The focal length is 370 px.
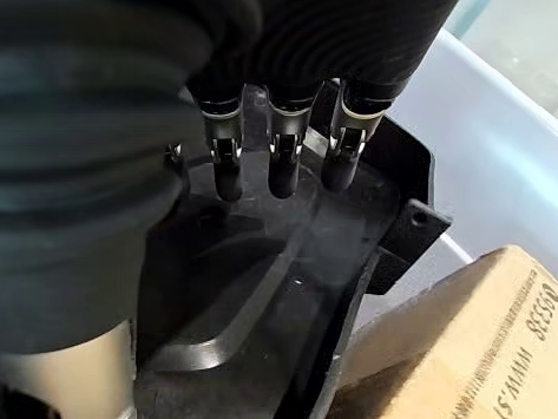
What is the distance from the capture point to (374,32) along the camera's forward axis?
0.264ft

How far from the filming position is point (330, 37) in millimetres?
80

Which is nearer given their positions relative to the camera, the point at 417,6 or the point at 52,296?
the point at 52,296

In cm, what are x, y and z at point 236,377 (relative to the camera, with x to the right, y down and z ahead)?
(-1.5, 6.1, 12.9)

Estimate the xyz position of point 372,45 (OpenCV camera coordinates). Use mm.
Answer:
(19, -34, 84)

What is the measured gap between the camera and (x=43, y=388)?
0.061 m

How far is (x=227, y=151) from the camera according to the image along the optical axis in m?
0.161

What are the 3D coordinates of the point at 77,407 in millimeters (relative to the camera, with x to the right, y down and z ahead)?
(-38, 37, 65)

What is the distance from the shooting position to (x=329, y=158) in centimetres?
17.0

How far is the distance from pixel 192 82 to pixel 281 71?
3.5cm

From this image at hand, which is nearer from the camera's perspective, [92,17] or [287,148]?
[92,17]

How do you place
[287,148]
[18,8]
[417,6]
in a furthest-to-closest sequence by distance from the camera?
[287,148], [417,6], [18,8]

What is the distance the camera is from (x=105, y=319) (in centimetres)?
6.2

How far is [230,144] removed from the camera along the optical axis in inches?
6.27

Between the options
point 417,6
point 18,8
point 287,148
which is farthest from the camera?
point 287,148

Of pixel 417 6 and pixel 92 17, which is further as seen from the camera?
pixel 417 6

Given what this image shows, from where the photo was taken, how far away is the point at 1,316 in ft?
0.179

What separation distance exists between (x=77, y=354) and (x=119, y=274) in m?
0.016

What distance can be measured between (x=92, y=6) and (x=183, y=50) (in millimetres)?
13

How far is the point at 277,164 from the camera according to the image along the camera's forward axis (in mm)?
172

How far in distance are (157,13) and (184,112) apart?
0.045 feet
